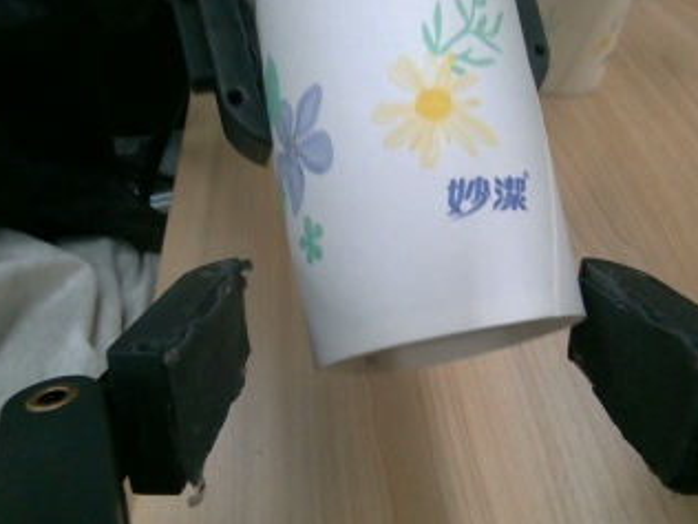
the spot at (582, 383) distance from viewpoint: 0.200 m
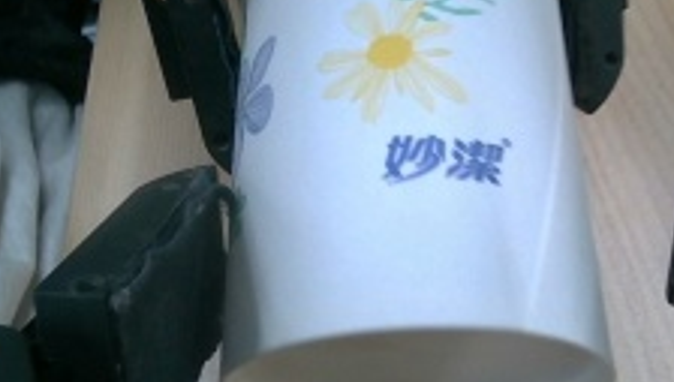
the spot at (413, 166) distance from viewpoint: 0.085 m
